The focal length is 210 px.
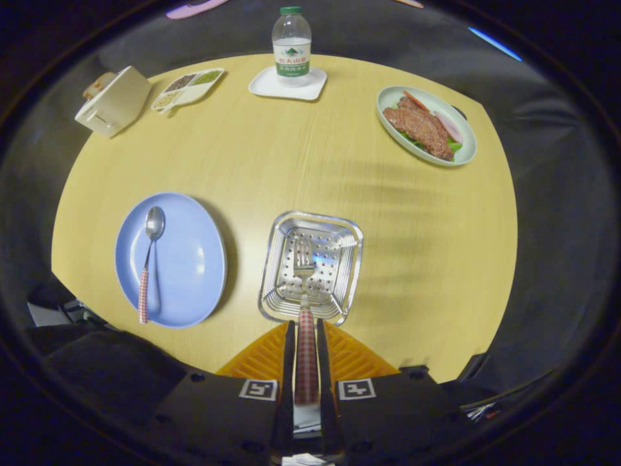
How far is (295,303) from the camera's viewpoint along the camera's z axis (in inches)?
10.13

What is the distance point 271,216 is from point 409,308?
24.8 centimetres

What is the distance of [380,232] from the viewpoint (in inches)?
11.08

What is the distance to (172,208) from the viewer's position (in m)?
0.268

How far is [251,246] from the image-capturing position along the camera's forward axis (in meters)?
0.276

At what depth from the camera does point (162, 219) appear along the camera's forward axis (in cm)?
26.7

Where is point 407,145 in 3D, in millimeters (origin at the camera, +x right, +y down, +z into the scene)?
(151, -158, 282)

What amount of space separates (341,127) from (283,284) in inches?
11.41

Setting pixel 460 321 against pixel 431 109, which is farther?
pixel 431 109

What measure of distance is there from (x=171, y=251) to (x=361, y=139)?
1.165 feet

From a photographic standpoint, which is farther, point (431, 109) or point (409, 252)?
point (431, 109)

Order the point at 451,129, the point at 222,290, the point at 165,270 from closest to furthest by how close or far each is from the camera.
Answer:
the point at 222,290, the point at 165,270, the point at 451,129

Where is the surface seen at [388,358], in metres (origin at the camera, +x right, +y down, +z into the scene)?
(0.120, 0.220, 0.254)

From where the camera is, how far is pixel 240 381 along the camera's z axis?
0.063 metres

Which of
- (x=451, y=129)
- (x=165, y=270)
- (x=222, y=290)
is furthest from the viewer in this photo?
(x=451, y=129)

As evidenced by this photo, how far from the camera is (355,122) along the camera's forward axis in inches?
12.08

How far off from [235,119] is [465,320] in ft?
1.864

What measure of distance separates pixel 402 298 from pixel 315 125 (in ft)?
1.089

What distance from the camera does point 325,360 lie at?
0.286 ft

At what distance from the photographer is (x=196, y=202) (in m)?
0.248

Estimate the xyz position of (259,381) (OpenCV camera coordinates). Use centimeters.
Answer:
(-2.1, 6.9, 6.4)

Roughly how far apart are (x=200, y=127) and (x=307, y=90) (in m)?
0.211

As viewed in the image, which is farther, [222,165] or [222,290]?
[222,165]
